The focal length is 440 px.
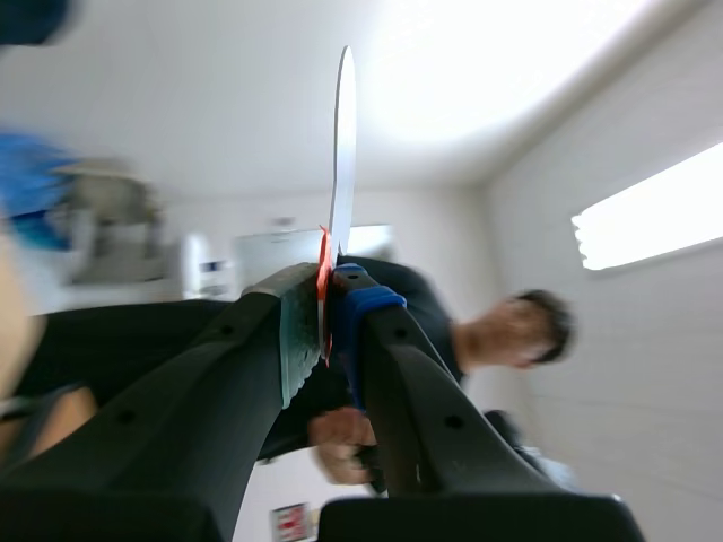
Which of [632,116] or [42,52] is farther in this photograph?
[632,116]

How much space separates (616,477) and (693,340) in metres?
0.80

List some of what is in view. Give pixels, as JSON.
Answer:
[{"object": "thin white disc", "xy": [341, 147]}]

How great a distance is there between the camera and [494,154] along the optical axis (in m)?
2.26

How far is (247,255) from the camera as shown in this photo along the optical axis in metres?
2.47

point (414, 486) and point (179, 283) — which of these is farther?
point (179, 283)

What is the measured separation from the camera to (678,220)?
57.95 inches

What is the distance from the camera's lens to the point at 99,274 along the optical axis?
230.4cm

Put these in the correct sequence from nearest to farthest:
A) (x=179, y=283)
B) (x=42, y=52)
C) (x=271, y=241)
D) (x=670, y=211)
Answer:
1. (x=42, y=52)
2. (x=670, y=211)
3. (x=179, y=283)
4. (x=271, y=241)

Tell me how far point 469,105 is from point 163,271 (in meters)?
1.75

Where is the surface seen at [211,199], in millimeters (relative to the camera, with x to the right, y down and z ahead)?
(-842, -372, 2368)

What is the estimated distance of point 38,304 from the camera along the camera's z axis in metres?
1.79

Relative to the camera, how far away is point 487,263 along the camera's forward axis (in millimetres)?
2627

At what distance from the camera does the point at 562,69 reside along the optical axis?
160.8 centimetres

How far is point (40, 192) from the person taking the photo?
1.66 metres

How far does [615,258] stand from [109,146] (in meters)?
2.09

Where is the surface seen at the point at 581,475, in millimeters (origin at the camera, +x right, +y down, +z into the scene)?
(1047, 1024, 2152)

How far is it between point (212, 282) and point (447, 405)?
249.5cm
